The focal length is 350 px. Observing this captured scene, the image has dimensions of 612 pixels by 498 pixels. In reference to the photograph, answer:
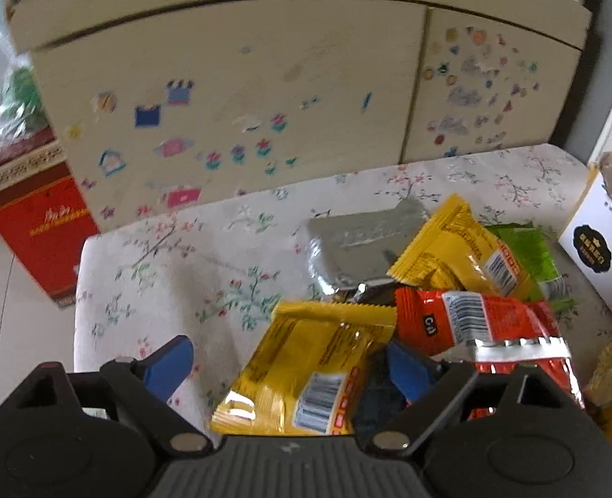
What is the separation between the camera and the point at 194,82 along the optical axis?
18.1cm

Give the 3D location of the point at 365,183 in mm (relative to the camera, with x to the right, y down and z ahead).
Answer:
(48, -53, 273)

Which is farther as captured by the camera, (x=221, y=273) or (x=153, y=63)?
(x=221, y=273)

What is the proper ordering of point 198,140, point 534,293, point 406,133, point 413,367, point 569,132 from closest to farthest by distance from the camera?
point 413,367
point 534,293
point 198,140
point 406,133
point 569,132

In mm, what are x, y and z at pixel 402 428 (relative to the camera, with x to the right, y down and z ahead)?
(20, 37, 62)

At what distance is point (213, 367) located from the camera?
0.162 m

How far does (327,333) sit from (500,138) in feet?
1.026

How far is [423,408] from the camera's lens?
0.224 feet

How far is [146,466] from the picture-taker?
0.159 ft

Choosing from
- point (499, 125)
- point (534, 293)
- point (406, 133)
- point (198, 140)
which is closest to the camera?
point (534, 293)

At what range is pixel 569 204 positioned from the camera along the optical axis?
268 mm

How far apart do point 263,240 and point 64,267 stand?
1.288 feet

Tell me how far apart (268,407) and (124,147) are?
0.585ft

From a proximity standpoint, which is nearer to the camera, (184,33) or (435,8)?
(184,33)

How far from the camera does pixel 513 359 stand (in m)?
0.120

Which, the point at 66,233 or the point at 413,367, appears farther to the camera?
the point at 66,233

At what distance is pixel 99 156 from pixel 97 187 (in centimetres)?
2.6

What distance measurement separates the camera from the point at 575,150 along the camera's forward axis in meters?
0.379

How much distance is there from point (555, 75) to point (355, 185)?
0.930 feet

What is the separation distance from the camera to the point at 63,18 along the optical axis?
0.117 m

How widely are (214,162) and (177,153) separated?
1.08 inches

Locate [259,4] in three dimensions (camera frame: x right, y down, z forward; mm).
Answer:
(-25, -140, 160)

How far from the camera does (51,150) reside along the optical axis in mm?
312
